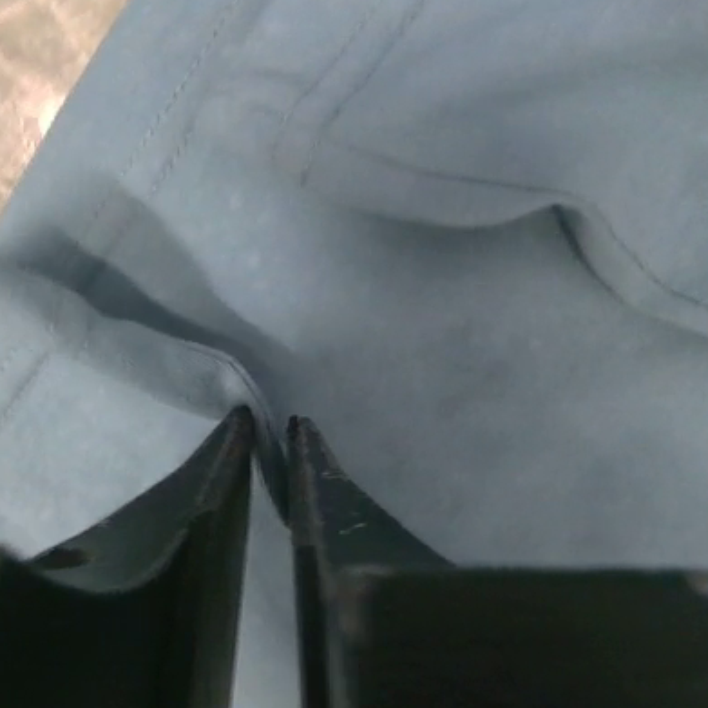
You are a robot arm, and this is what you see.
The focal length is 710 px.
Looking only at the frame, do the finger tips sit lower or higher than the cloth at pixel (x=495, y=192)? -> lower
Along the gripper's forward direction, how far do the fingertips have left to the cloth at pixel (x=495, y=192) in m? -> 0.027
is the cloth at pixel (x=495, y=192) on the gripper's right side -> yes
